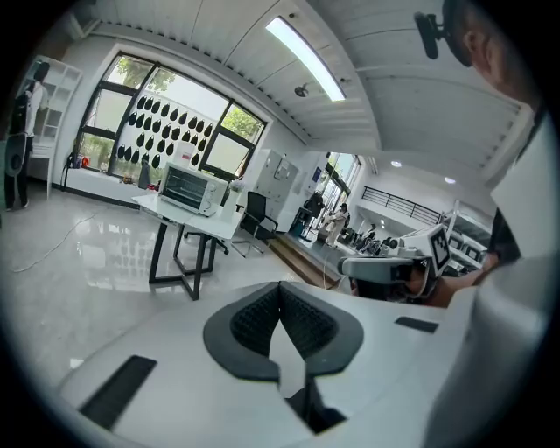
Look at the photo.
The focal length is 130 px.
(1) What depth does the camera see the surface at (221, 192) at? Use a full sentence.
Solution: The surface at (221, 192) is at a depth of 101.7 cm.
(2) Between the surface at (189, 227) and the white table at (204, 225), what's the distance? Use a full sentence.
Solution: The surface at (189, 227) and the white table at (204, 225) sit about 9.5 cm from each other.
(3) Which of the white table at (204, 225) and the surface at (281, 216) is at the greater distance from the camera? Use a full sentence.
Solution: For the white table at (204, 225) versus the surface at (281, 216), the deeper object is the surface at (281, 216).
(4) Given the surface at (219, 209) and the silver toaster oven at (192, 187), return the one farther from the camera. Use a full sentence.
Solution: Of the pair the surface at (219, 209) and the silver toaster oven at (192, 187), the one farther out is the surface at (219, 209).
(5) distance from camera to the surface at (242, 118)? Use a full sentence.
Solution: In camera coordinates, the surface at (242, 118) has a depth of 244.3 cm.
(6) How much distance lies between the surface at (284, 219) and the silver toaster oven at (192, 187), point to point? Use a full sentence.
Solution: Measured point to point, the surface at (284, 219) and the silver toaster oven at (192, 187) are 264.8 cm apart.
(7) Along the viewing direction, how far away is the surface at (240, 279)? Use a full sentence.
Solution: The distance from the camera to the surface at (240, 279) is 148.9 cm.
(8) camera to the surface at (284, 219) distance pls
Use a full sentence.
Solution: In this image, the depth of the surface at (284, 219) is roughly 335.8 cm.
